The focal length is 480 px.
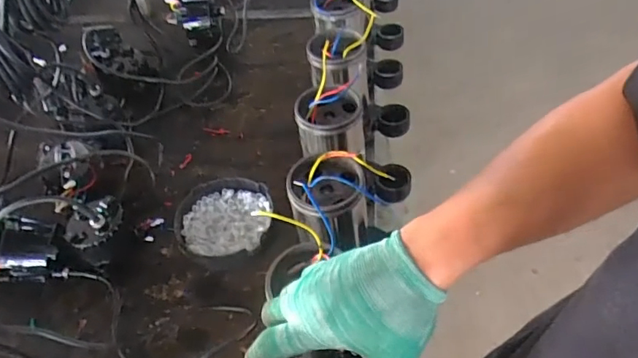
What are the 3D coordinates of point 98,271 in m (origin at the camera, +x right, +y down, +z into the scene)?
(-0.320, 0.134, 0.705)

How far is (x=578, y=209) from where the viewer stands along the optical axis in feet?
1.25

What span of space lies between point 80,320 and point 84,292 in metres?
0.05

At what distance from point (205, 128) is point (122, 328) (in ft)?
1.32

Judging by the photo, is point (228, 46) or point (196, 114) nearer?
point (196, 114)

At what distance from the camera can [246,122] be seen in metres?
0.92

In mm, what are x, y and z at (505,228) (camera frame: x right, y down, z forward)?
(141, 37, 367)

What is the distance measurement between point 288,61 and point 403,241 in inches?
28.71

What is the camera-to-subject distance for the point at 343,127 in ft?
2.05

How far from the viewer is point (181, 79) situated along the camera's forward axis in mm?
984

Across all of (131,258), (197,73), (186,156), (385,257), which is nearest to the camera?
(385,257)

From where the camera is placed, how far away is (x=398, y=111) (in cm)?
84.0

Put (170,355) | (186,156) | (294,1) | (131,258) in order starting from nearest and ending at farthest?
(170,355), (131,258), (186,156), (294,1)

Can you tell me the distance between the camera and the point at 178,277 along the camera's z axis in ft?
2.31

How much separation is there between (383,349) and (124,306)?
457mm

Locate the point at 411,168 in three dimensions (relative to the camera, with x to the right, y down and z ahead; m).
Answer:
(0.348, -0.038, 1.817)

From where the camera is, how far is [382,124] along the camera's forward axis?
0.82 meters

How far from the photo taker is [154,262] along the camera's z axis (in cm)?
73.0

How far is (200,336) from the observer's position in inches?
25.40

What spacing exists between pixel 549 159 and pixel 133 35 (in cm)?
93.4

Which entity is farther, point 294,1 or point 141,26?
point 294,1

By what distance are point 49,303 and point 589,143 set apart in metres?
0.71
